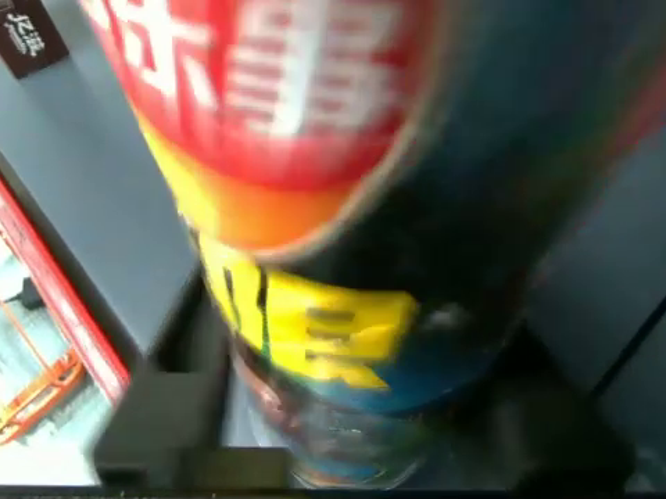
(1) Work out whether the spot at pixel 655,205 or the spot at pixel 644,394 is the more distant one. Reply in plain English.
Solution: Looking at the spot at pixel 655,205 and the spot at pixel 644,394, the one further back is the spot at pixel 655,205.
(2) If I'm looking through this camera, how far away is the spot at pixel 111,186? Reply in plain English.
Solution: The distance from the camera to the spot at pixel 111,186 is 28.6 centimetres.
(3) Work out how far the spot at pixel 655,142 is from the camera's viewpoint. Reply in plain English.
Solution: The spot at pixel 655,142 has a depth from the camera of 26.9 centimetres.
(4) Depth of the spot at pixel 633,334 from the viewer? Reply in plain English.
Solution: The camera is separated from the spot at pixel 633,334 by 21.7 centimetres.
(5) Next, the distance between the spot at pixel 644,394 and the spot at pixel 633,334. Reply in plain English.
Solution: Going straight from the spot at pixel 644,394 to the spot at pixel 633,334 covers 2.8 centimetres.
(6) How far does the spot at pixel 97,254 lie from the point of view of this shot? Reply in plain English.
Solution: The spot at pixel 97,254 appears at a camera distance of 26.5 centimetres.
